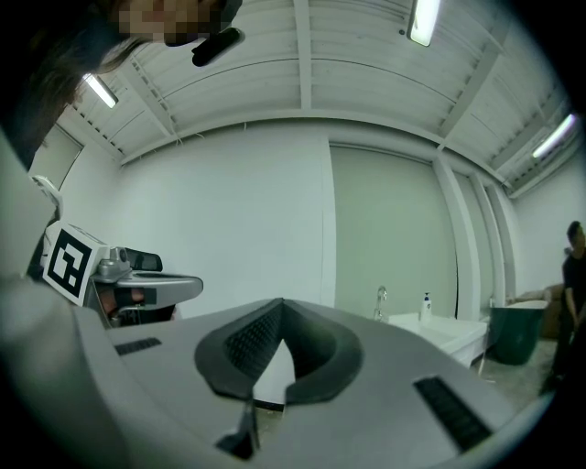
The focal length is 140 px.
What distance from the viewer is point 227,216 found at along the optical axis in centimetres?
103.7

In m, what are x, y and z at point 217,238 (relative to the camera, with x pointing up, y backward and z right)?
(-0.033, -0.994, -0.553)

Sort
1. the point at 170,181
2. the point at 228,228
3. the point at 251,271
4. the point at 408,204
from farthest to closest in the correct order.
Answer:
the point at 170,181 → the point at 408,204 → the point at 228,228 → the point at 251,271

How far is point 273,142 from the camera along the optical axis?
4.058 ft

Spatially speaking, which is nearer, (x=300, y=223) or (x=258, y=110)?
(x=300, y=223)

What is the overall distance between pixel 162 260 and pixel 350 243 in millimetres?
1657

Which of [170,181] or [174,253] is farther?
[170,181]

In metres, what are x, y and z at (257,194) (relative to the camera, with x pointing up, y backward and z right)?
(0.316, -1.067, -0.254)

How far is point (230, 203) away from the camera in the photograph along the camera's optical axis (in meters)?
1.068

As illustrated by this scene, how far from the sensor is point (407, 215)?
3.576 ft

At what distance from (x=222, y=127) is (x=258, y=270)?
1.831m

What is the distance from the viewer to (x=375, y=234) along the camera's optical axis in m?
1.071

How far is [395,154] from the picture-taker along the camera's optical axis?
4.232ft

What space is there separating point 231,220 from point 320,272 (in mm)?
761

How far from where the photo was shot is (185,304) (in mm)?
866

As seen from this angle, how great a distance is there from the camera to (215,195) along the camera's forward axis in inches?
43.67

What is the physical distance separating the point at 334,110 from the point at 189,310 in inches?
88.25
